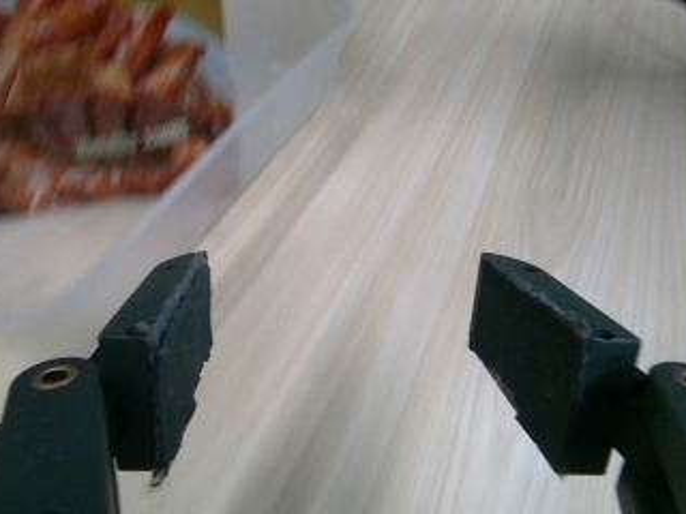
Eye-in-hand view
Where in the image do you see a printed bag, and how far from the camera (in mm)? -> x=20, y=110, 152 millimetres
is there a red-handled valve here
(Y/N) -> N.
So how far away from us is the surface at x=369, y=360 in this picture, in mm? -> 182 millimetres.
